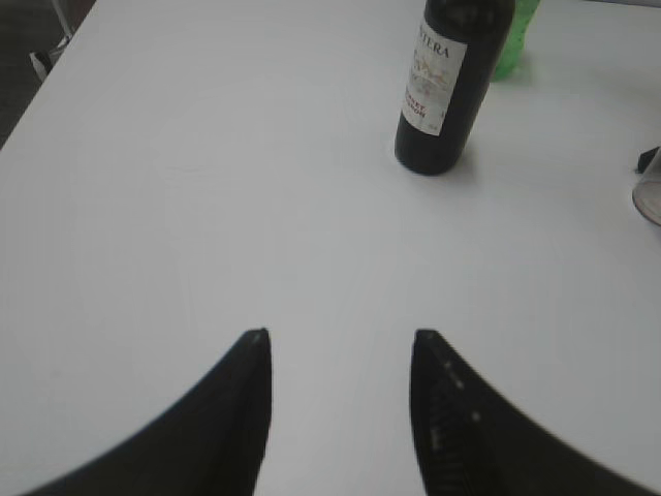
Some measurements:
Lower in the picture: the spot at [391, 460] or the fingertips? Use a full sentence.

The spot at [391, 460] is lower in the picture.

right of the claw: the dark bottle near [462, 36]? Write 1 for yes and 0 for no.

1

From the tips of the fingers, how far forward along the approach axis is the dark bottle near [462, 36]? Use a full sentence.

The along-axis distance from the fingertips to the dark bottle near [462, 36] works out to 10.1 inches.

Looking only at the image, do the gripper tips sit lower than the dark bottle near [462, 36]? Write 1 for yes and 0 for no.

1.

